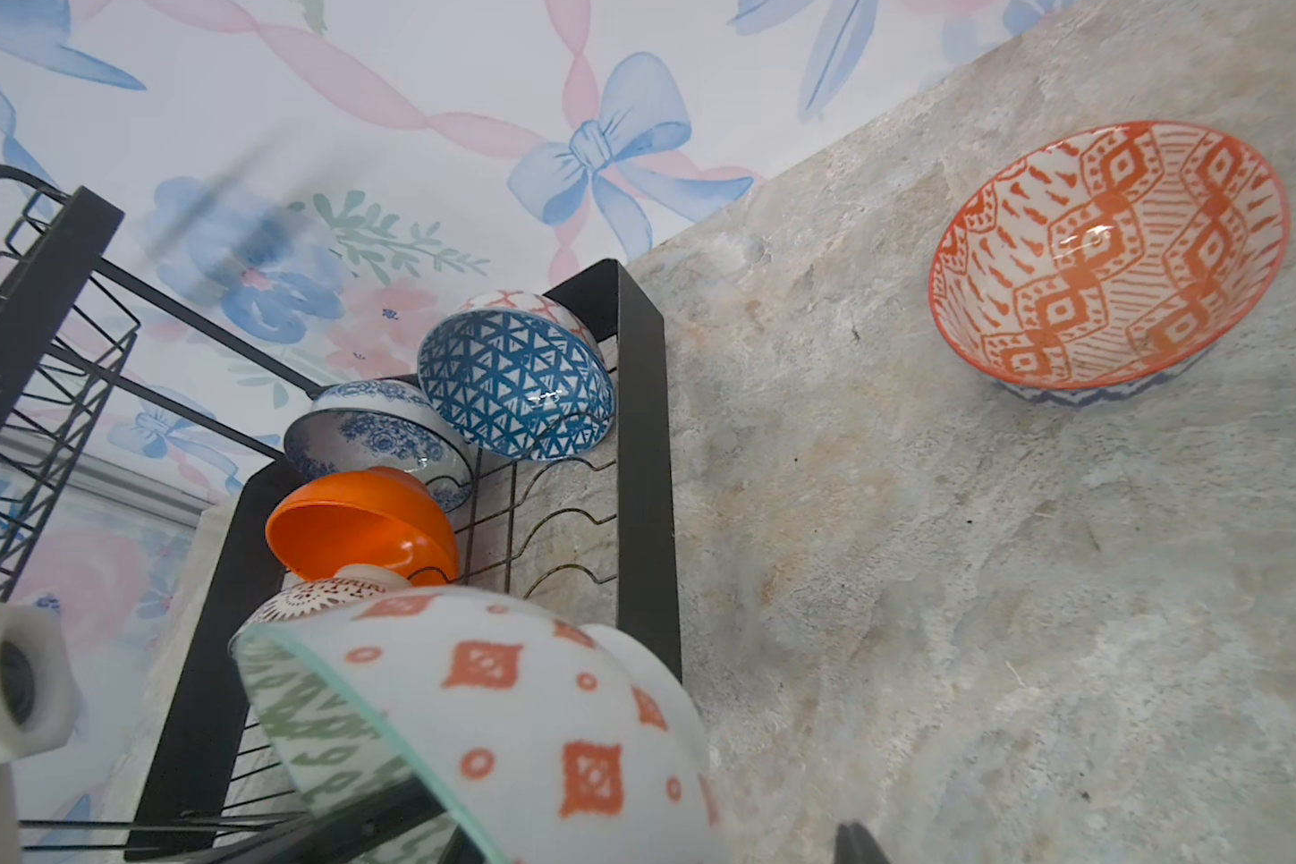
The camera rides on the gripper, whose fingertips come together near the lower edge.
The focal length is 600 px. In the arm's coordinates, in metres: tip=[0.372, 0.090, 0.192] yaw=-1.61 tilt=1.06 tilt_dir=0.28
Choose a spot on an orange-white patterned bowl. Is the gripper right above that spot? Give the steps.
Orange-white patterned bowl: at (1111, 253)
Going straight down, the gripper lands at: (708, 860)
Error right in the picture ~ 0.123 m
Error up in the picture ~ 0.225 m
Picture right, in the arm's axes = (cos(yaw), sin(yaw)) = (cos(-1.61), sin(-1.61)) = (-0.039, -0.999)
Picture up, in the arm's axes = (-sin(yaw), cos(yaw)) = (0.999, -0.039)
Move = error right * picture right + error up * picture up = 0.123 * (-0.039, -0.999) + 0.225 * (0.999, -0.039) = (0.220, -0.132) m
New position = tip + move = (0.372, 0.090) + (0.220, -0.132) = (0.592, -0.042) m
Distance to move = sqrt(0.220**2 + (-0.132)**2) = 0.257 m
Lined up (within 0.02 m)? 0.257 >= 0.02, so no
